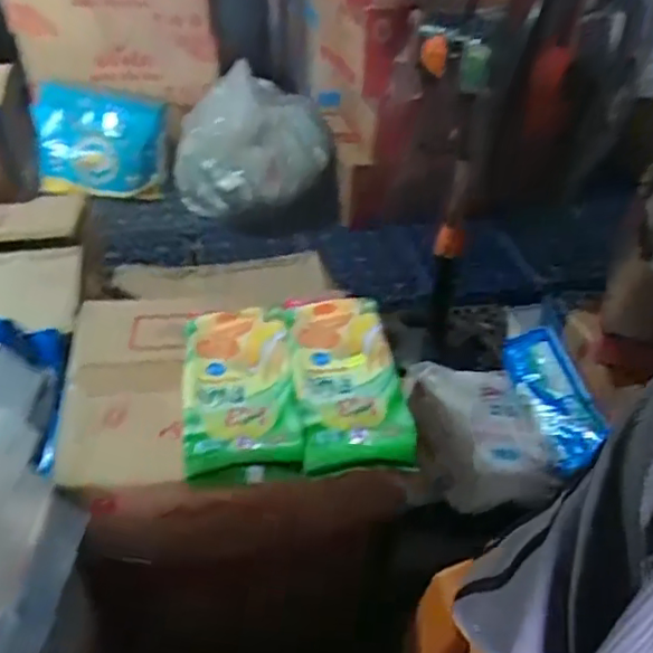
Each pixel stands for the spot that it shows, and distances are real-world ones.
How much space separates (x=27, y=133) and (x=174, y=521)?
5.007 ft

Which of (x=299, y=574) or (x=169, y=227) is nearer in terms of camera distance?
(x=299, y=574)

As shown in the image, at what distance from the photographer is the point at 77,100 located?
1957 millimetres

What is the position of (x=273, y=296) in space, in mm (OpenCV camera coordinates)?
(-104, -58, 1314)

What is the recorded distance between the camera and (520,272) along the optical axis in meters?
1.779

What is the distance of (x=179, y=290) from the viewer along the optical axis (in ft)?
4.125

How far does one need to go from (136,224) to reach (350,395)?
1542 millimetres

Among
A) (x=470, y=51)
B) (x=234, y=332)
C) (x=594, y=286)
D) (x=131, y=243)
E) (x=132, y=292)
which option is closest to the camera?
(x=234, y=332)

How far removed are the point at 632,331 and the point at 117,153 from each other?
154.1cm

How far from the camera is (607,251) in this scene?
5.629 ft

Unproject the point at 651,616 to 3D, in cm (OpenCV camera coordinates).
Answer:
(12.0, 10.7, 24.9)

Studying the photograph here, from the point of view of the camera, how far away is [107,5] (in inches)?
78.77

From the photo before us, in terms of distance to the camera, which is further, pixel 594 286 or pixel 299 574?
pixel 594 286

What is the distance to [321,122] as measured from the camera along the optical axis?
203.8cm

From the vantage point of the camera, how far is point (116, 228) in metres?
2.029

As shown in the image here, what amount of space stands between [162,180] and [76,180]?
25.9 cm

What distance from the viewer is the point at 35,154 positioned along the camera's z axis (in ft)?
6.303

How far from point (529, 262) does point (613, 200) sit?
0.816ft

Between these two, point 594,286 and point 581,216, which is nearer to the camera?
point 581,216

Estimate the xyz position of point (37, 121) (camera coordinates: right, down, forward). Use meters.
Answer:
(-0.809, -0.574, 1.883)

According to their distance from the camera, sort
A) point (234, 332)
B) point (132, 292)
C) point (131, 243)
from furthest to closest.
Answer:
point (131, 243), point (132, 292), point (234, 332)

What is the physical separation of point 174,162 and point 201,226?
0.204m

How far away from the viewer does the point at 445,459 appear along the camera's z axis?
79.0 cm
